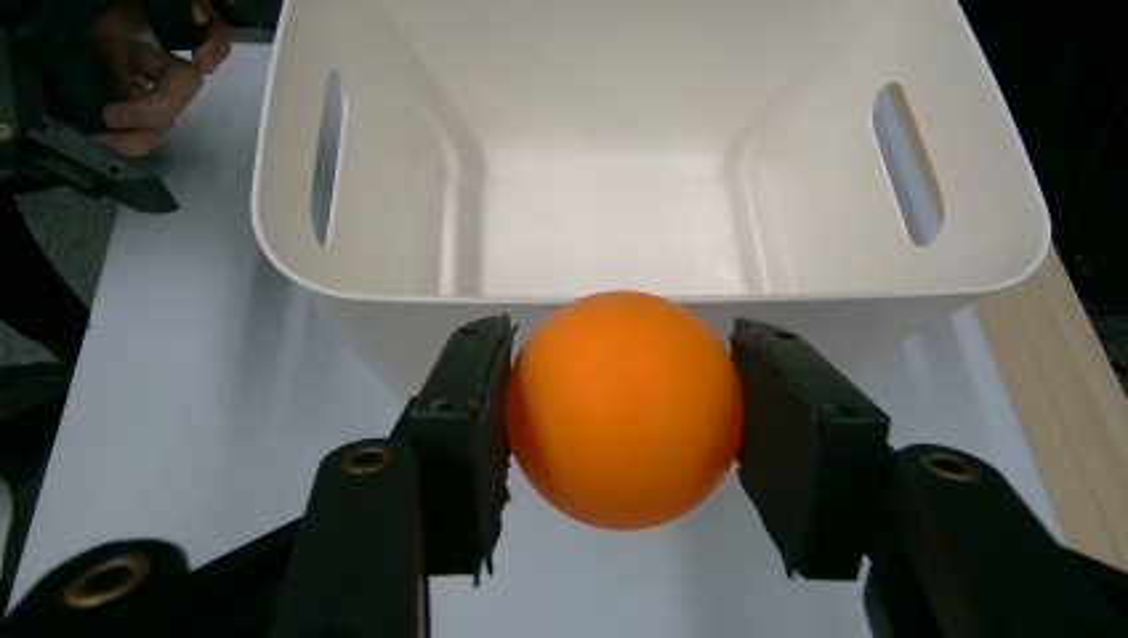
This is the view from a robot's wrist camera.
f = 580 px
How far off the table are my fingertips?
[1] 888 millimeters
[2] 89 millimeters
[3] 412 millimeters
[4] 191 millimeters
[4] 191 millimeters

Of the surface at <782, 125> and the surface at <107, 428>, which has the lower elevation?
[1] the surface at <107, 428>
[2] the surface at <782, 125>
[1] the surface at <107, 428>

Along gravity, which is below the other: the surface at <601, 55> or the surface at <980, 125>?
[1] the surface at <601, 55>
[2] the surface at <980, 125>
[1] the surface at <601, 55>

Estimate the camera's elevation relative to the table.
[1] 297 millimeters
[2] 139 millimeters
[1] 297 millimeters

